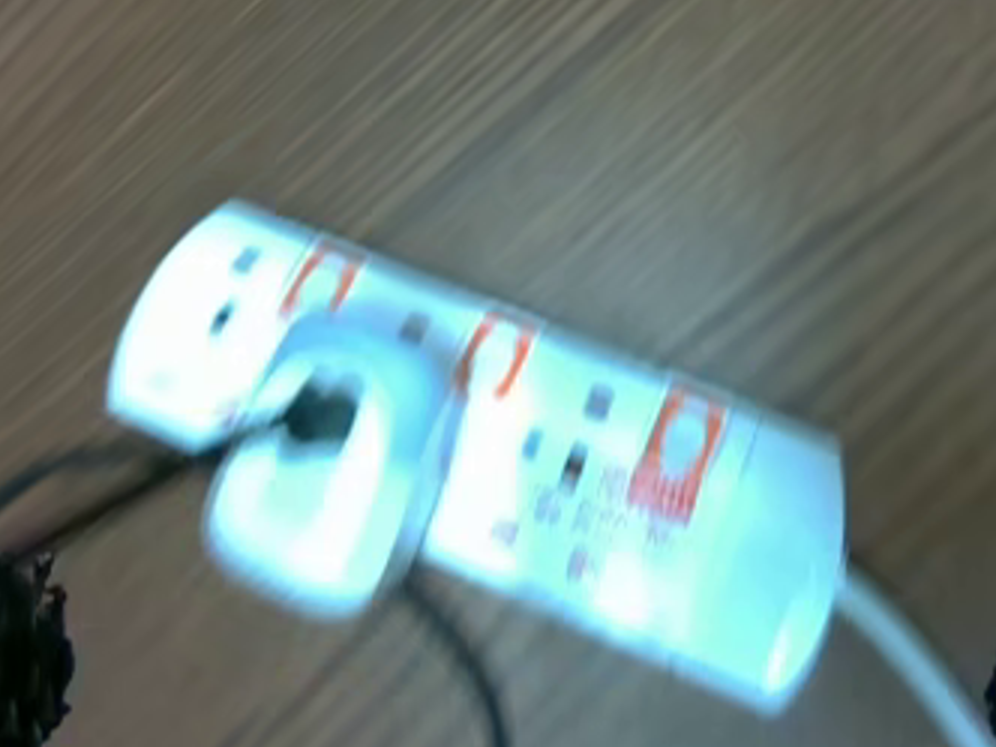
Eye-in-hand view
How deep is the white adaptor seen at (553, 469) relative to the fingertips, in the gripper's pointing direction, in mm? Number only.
133

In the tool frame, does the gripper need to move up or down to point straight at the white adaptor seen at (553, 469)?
down

